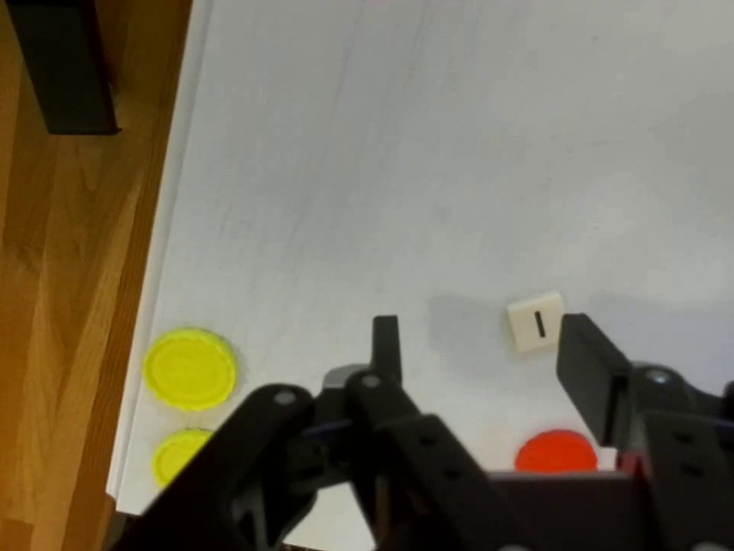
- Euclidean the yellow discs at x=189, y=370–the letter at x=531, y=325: 0.122 m
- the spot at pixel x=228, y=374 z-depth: 0.199 m
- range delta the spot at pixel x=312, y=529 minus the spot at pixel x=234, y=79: 0.085 m
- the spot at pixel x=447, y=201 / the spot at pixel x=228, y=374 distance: 0.097 m
